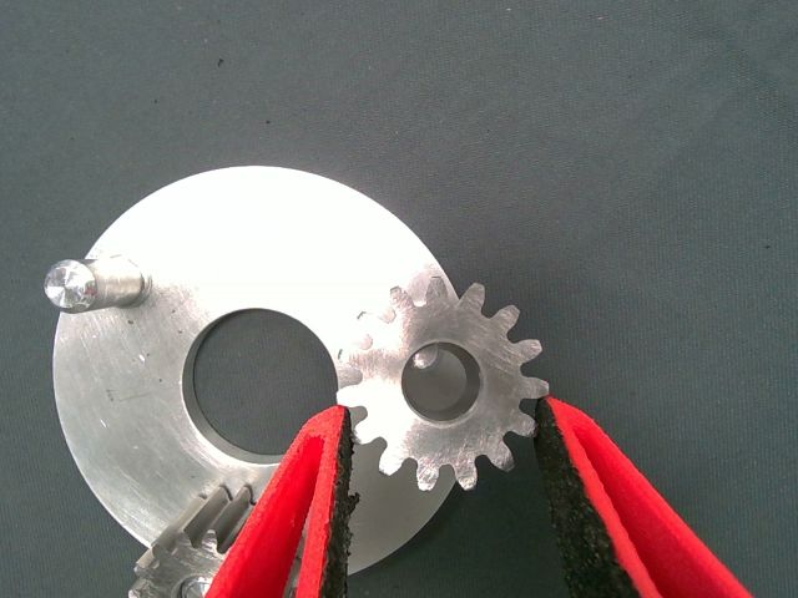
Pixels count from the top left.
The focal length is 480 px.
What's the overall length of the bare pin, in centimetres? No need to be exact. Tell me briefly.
About 3 centimeters, I think.
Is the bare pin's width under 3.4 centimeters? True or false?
True.
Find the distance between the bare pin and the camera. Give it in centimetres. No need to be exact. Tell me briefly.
Roughly 12 centimeters from the viewpoint.
